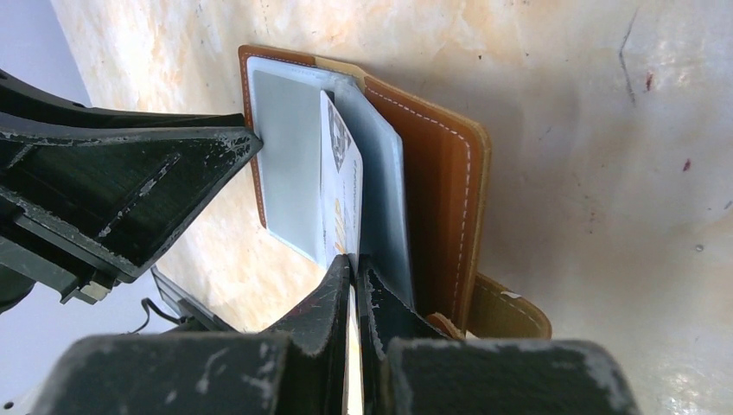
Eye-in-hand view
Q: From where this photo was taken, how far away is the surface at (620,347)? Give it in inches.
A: 3.8
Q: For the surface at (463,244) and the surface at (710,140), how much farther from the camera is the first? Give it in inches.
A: 1.3
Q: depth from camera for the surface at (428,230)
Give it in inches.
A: 4.6
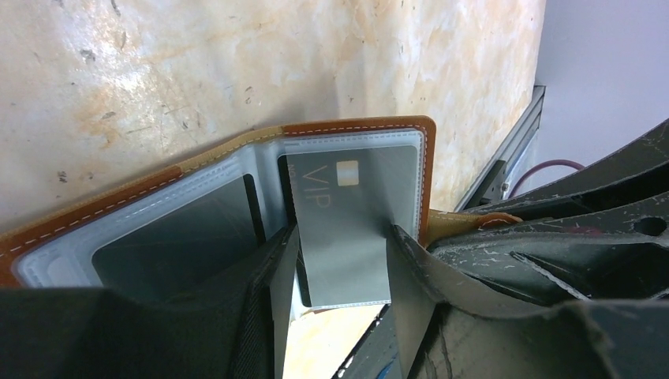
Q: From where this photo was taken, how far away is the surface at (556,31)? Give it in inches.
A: 19.1
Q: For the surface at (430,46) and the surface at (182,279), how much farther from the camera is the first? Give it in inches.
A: 4.4
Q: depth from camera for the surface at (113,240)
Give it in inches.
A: 3.6
